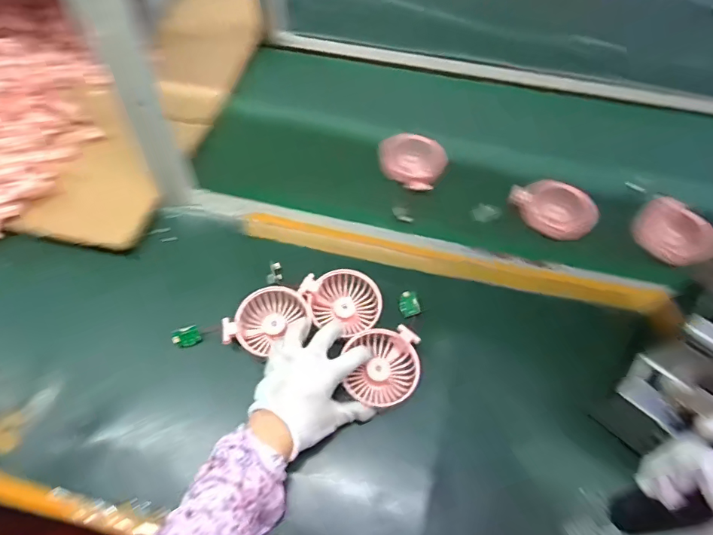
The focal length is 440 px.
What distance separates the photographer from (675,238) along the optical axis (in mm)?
622

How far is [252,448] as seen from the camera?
1.346 feet

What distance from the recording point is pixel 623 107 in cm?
97.4

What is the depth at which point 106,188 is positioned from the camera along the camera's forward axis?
0.649 m

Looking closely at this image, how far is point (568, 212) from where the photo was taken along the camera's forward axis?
0.637 metres

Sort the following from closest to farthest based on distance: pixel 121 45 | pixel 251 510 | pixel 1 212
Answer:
pixel 251 510
pixel 121 45
pixel 1 212

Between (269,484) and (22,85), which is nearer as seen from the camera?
(269,484)

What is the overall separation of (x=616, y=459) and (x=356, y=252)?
377 millimetres

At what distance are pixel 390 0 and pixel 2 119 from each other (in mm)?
1188

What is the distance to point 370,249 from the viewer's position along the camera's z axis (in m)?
0.612

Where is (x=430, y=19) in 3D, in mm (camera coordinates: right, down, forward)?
(229, -782, 1408)

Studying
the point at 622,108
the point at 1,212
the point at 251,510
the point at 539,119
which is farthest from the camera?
the point at 539,119

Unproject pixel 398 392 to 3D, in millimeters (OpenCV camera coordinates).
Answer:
(47, 143, 509)

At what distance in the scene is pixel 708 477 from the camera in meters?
0.284

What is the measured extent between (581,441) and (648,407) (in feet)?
0.288

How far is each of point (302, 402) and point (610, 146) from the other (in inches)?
41.84

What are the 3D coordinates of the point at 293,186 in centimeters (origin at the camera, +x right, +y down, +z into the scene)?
(-11.3, -14.1, 76.9)

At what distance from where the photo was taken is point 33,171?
2.011 ft

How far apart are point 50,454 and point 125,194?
37.2 cm

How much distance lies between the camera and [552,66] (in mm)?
1240

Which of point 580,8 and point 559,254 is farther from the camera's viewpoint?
point 580,8

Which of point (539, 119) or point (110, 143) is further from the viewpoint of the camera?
point (539, 119)

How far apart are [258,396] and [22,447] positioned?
0.877 ft
